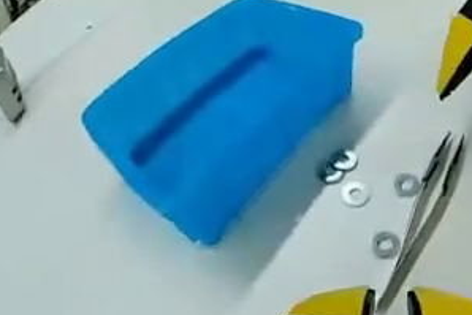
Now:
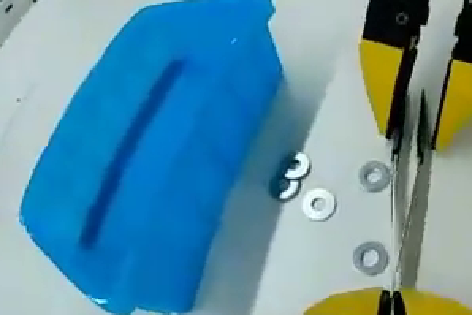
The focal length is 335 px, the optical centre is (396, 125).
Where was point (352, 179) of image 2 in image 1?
[388, 182]
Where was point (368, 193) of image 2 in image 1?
[397, 196]
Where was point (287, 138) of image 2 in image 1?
[342, 138]
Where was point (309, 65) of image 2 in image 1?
[375, 89]
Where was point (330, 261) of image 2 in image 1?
[350, 238]
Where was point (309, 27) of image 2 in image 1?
[381, 58]
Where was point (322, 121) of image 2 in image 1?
[374, 132]
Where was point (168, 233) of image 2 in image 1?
[230, 171]
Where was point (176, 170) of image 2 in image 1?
[257, 125]
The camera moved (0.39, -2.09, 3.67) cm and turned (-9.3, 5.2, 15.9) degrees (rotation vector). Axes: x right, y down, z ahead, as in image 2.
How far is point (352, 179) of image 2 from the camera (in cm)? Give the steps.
Same point in image 1: (388, 182)
Lens distortion: small
Corrected for the turn = (388, 182) rotated by (9.3, -5.2, -15.9) degrees = (366, 132)
Parallax in y = 132 - 179 = -47 px
Pixels from centre = 132 - 125 = 7 px
Depth = (focal length * move down - pixels from centre * move ahead) / parallax = (335 * (-2.09) - 7 * 3.67) / (-47) = (-700.15 - 25.69) / (-47) = -725.84 / (-47) = 15.4 cm
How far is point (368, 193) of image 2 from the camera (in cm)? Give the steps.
Same point in image 1: (397, 196)
Lens distortion: small
Corrected for the turn = (397, 196) rotated by (9.3, -5.2, -15.9) degrees = (379, 143)
Parallax in y = 143 - 193 = -50 px
Pixels from centre = 143 - 125 = 18 px
Depth = (focal length * move down - pixels from centre * move ahead) / parallax = (335 * (-2.09) - 18 * 3.67) / (-50) = (-700.15 - 66.06) / (-50) = -766.21 / (-50) = 15.3 cm
